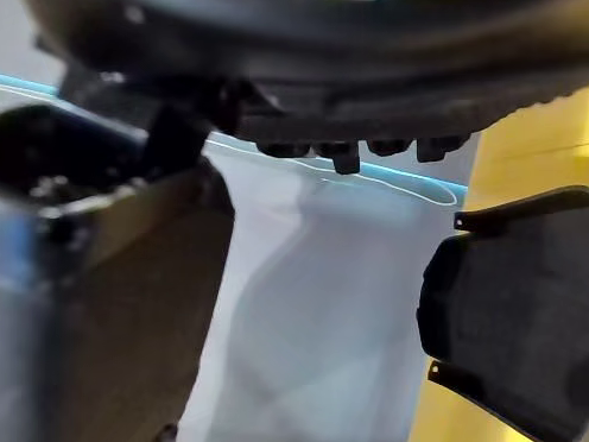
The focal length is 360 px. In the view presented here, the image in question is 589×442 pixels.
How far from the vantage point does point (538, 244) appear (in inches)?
8.65

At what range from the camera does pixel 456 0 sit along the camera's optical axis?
0.137 ft

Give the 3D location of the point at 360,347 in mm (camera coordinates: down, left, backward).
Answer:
(277, -146, -760)

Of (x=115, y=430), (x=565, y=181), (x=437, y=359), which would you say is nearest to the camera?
(x=115, y=430)

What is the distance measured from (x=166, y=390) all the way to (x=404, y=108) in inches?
2.76

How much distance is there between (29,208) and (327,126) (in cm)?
4.5

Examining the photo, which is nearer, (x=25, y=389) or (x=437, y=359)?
(x=25, y=389)

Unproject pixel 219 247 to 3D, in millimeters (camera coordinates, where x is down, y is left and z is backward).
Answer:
(5, 15, -73)

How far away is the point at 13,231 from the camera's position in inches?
1.73

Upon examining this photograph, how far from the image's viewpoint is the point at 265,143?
0.074m

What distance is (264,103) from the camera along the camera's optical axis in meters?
0.059

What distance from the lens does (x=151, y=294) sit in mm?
60

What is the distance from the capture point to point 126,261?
53mm

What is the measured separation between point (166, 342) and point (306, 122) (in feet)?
0.156

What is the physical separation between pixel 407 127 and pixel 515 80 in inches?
0.78

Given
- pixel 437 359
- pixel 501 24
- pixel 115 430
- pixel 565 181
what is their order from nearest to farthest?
pixel 501 24
pixel 115 430
pixel 565 181
pixel 437 359

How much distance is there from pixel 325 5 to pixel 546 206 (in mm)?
240

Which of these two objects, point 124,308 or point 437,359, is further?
point 437,359

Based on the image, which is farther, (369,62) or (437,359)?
(437,359)

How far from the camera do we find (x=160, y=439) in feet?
0.257

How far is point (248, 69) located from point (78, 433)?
0.059 meters

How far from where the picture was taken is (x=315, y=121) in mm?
64

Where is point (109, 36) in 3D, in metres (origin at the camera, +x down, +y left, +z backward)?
(-0.025, 0.024, -0.050)
